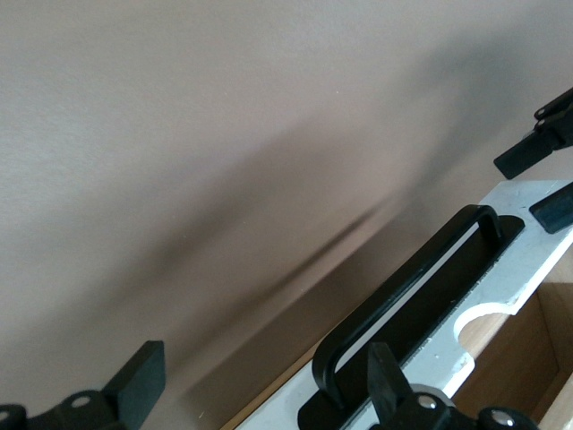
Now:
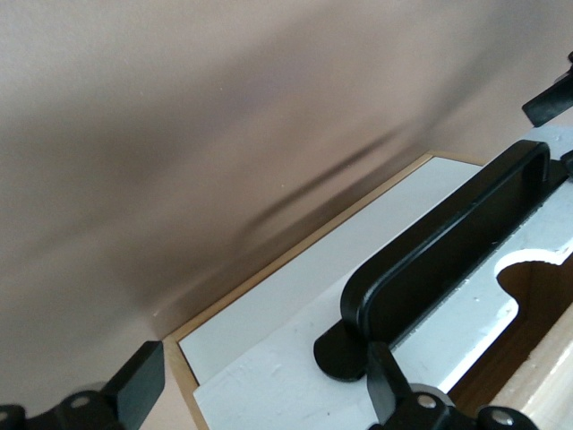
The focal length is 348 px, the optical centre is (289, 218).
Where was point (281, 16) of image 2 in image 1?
[287, 161]
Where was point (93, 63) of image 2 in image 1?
[153, 221]
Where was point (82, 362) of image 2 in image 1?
out of view
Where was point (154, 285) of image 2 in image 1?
[200, 387]
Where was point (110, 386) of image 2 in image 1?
on the gripper
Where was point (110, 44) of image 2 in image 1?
[165, 206]
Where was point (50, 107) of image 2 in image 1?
[124, 257]
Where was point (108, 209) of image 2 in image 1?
[163, 326]
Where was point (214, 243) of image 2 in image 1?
[248, 345]
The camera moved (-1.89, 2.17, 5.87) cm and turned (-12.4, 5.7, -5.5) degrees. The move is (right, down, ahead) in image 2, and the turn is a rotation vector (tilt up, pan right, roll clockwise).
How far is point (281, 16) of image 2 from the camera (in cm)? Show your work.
In image 1: (287, 161)
Lens distortion: small
With the camera's turn undone = (287, 161) rotated by (12.4, -5.7, 5.5) degrees = (261, 77)
Shift in y = 77 - 16 = 61 px
Pixels from centre = 77 - 218 = -141 px
Depth = (focal length * move down - pixels from centre * move ahead) / shift = (348 * 2.17 - (-141) * 5.87) / 61 = (755.16 - (-827.67)) / 61 = 1582.83 / 61 = 25.9 cm
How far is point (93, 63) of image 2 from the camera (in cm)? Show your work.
In image 1: (153, 221)
Lens distortion: small
With the camera's turn undone = (153, 221) rotated by (12.4, -5.7, 5.5) degrees = (111, 127)
Shift in y = 127 - 63 = 64 px
Pixels from centre = 127 - 218 = -91 px
Depth = (focal length * move down - pixels from centre * move ahead) / shift = (348 * 2.17 - (-91) * 5.87) / 64 = (755.16 - (-534.17)) / 64 = 1289.33 / 64 = 20.1 cm
